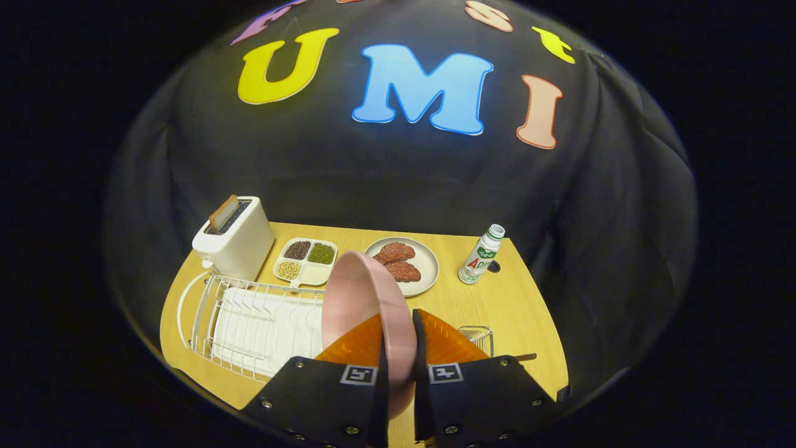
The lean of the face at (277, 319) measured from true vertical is 89°.
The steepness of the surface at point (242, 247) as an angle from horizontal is 86°.
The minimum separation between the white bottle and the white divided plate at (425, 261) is 52 millimeters.
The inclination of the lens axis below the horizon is 37°.
